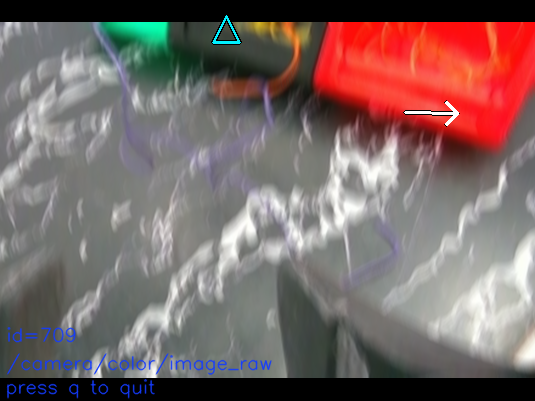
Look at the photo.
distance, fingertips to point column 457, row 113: 239 mm
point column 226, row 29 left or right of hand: Right
